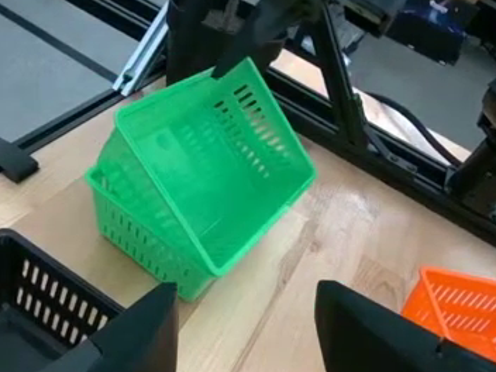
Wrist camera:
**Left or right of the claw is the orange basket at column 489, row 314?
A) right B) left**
A) right

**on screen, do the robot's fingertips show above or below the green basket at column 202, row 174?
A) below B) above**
A) below

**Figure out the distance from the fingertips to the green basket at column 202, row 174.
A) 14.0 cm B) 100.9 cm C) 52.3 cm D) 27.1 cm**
D) 27.1 cm

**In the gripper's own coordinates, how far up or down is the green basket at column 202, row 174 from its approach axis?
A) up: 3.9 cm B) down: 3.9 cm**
B) down: 3.9 cm

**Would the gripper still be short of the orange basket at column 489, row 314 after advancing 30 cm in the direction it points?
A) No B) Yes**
A) No

